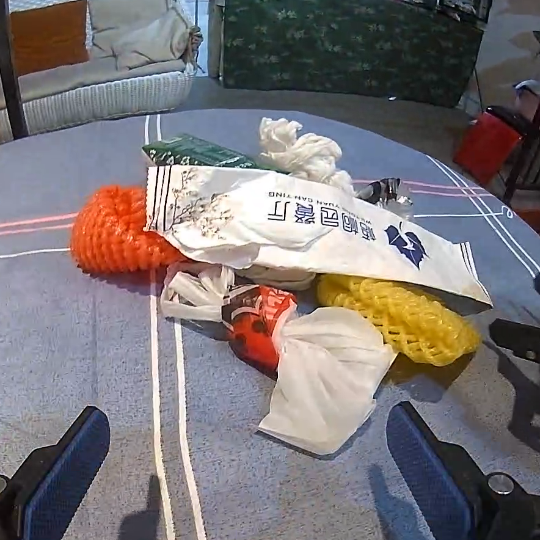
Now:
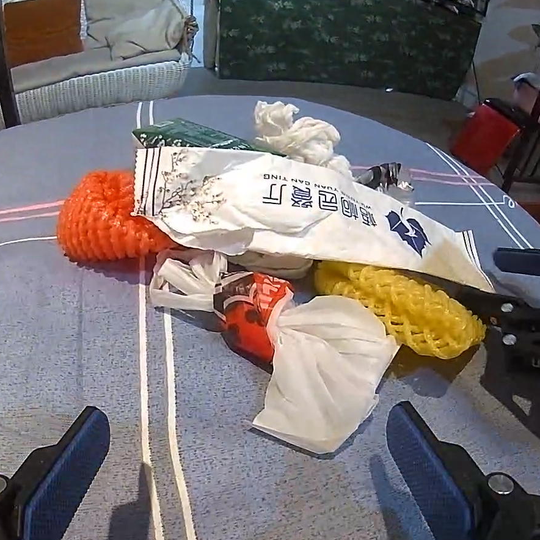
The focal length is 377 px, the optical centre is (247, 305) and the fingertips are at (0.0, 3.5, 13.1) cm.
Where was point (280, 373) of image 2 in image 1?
[285, 380]
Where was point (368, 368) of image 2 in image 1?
[366, 375]
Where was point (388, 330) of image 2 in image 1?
[385, 339]
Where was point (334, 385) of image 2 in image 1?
[334, 392]
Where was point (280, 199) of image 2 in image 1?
[284, 216]
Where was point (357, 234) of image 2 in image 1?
[357, 249]
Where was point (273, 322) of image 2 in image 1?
[277, 332]
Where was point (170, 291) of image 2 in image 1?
[180, 302]
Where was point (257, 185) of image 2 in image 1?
[262, 202]
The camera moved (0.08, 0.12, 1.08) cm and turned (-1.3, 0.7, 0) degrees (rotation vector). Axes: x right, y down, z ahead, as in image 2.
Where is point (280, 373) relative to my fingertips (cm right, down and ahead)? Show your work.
Match in image 1: (285, 380)
Lens distortion: small
Without the rotation = (285, 380) rotated by (1.3, -0.7, 0) degrees = (280, 371)
Disparity in y = 371 - 373 = -2 px, too small to triangulate
Estimated depth ≈ 14.8 cm
Right of the camera = (x - centre x) * depth / focal length = (280 - 247) * 14.8 / 377 = 1.3 cm
Down from the camera = (y - centre y) * depth / focal length = (373 - 305) * 14.8 / 377 = 2.7 cm
Offset = (right, down, depth) - fingertips = (1.3, 2.7, 14.8) - (0.0, 3.5, 13.1) = (1.3, -0.8, 1.7) cm
Is that point where the fingertips would close? no
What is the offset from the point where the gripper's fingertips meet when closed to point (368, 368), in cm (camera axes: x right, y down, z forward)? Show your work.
Match in image 1: (366, 375)
Lens distortion: small
Without the rotation = (366, 375) rotated by (1.3, -0.7, 0) degrees = (360, 366)
Disparity in x = 360 - 368 = -8 px, too small to triangulate
Estimated depth ≈ 14.1 cm
Right of the camera ≈ 4.7 cm
Down from the camera ≈ 2.5 cm
Offset = (right, down, depth) - fingertips = (4.7, 2.5, 14.1) - (0.0, 3.5, 13.1) = (4.7, -1.0, 1.0) cm
Is that point where the fingertips would close? maybe
